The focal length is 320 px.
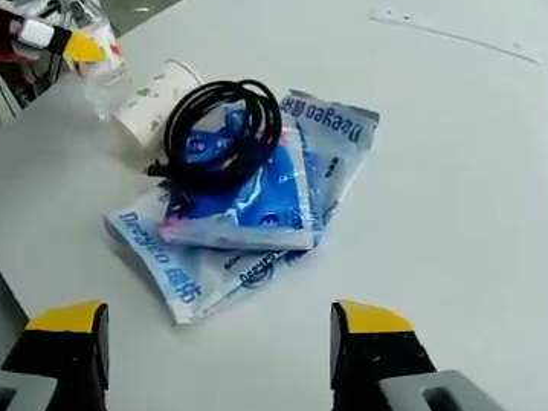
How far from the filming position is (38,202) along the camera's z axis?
0.268 m

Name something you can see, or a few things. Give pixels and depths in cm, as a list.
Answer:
- bottle [109, 89]: 29.8 cm
- cup [153, 98]: 26.0 cm
- strip [455, 29]: 39.2 cm

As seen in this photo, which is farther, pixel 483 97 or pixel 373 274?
pixel 483 97

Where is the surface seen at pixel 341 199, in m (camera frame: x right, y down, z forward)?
(0.048, -0.004, 0.227)

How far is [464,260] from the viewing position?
0.641 ft

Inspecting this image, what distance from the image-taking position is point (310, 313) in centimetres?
19.0

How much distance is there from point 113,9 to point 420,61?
13.804 ft

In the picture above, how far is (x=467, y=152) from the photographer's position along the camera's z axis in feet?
0.825

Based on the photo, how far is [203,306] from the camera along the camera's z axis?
189 mm

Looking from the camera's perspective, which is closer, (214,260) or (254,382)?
(254,382)

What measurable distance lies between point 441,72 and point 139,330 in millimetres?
398

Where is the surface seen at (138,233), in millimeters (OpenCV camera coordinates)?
(-94, 21, 212)

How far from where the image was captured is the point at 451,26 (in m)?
0.400

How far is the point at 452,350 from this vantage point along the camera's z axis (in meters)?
0.162

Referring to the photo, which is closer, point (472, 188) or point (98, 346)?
point (98, 346)

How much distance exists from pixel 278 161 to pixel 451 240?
144mm

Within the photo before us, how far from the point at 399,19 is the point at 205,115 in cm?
36.6

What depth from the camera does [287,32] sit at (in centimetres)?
42.5
